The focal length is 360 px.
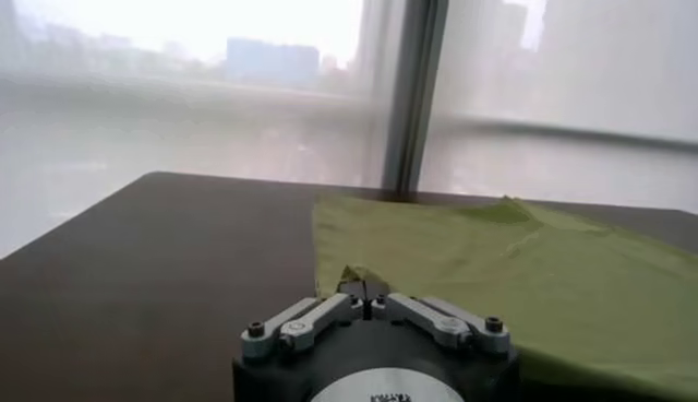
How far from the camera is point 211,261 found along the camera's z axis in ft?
1.341

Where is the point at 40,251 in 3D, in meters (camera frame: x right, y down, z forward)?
(-0.333, 0.053, 0.382)

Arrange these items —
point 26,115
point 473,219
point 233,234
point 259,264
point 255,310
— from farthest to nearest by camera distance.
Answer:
point 26,115, point 473,219, point 233,234, point 259,264, point 255,310

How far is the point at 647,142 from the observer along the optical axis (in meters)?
0.985

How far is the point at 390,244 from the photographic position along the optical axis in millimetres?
493

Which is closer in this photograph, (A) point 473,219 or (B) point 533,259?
(B) point 533,259

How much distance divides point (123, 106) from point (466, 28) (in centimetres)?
80.4

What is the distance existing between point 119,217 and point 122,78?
0.451 m

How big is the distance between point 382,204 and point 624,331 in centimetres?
38.1

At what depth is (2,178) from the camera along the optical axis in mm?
809

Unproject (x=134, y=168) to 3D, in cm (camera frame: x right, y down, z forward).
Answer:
(-51.1, -8.0, 84.3)

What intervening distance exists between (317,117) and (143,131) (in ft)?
1.320

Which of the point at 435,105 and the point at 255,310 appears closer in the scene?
the point at 255,310

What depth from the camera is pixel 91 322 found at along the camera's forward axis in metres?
0.291

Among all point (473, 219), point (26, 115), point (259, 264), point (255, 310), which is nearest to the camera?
point (255, 310)

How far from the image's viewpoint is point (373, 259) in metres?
0.447

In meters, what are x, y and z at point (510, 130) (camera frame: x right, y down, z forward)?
(0.419, -0.188, 0.935)

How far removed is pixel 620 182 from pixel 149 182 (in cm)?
119.0

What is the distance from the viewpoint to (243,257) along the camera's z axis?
0.426 m

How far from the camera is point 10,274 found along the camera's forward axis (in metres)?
0.338

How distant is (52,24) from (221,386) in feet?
2.792

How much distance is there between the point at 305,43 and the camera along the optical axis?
0.796m

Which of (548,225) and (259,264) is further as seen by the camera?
(548,225)
